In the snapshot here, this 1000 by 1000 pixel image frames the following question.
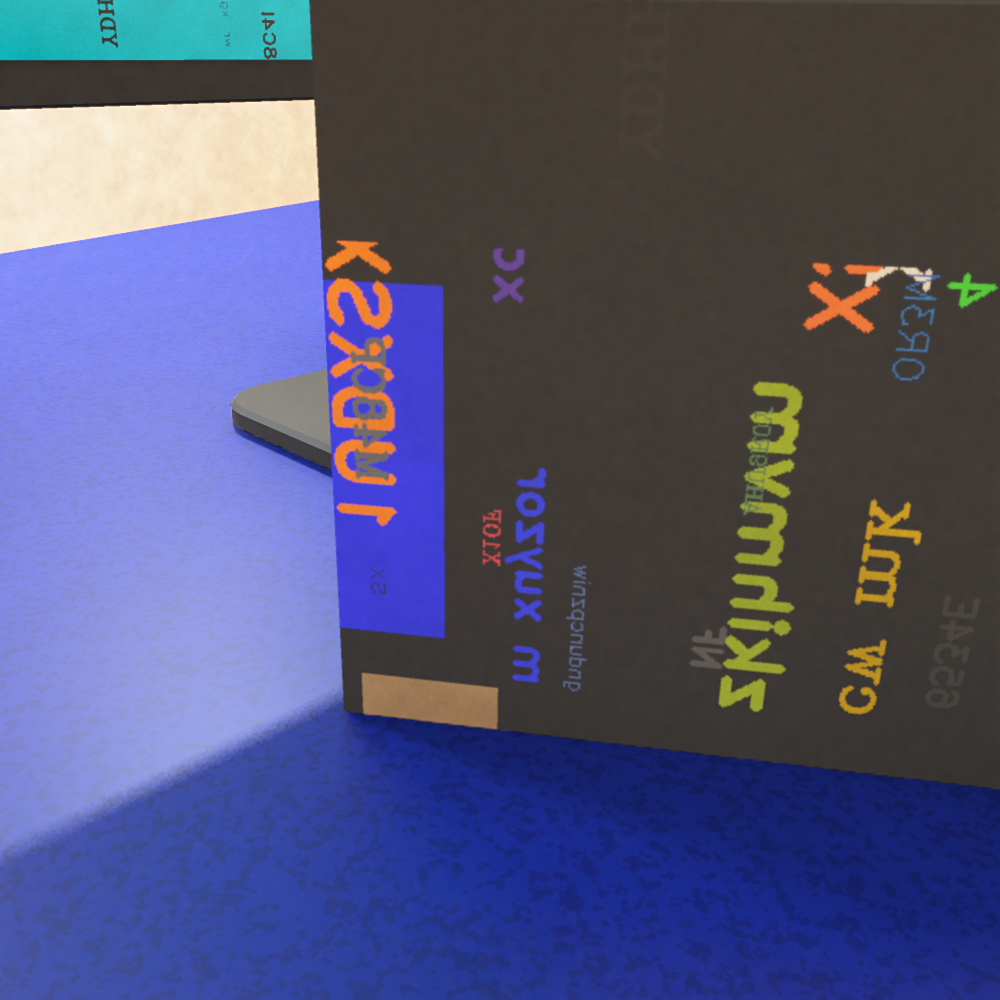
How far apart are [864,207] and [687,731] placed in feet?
0.384

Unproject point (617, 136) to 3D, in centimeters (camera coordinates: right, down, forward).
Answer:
(2.1, -6.6, 19.7)

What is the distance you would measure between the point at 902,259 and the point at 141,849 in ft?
0.600

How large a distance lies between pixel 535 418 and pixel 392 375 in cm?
3.1

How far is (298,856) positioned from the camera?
213 millimetres

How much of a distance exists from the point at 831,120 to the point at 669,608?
3.98 inches

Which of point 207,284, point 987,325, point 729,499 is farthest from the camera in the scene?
point 207,284

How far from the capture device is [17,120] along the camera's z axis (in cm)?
271.3

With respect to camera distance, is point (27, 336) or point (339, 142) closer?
point (339, 142)

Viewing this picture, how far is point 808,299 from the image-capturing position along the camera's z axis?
20.2cm

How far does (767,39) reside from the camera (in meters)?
0.187

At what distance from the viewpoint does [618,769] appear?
240 mm

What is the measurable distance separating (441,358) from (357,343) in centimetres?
1.8

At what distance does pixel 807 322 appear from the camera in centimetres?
20.4

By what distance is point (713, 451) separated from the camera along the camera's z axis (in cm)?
21.7

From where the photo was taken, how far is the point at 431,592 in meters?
0.241

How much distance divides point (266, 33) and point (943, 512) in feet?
0.787

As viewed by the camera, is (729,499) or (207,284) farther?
(207,284)

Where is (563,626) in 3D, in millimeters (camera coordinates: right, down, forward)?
(14, 28, 238)

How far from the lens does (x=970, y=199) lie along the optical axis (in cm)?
19.1

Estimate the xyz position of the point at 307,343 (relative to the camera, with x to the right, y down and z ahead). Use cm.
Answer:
(-10.0, -8.1, 56.6)

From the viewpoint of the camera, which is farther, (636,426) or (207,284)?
(207,284)

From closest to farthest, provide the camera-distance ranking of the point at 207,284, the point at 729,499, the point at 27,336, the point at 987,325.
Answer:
the point at 987,325 < the point at 729,499 < the point at 27,336 < the point at 207,284
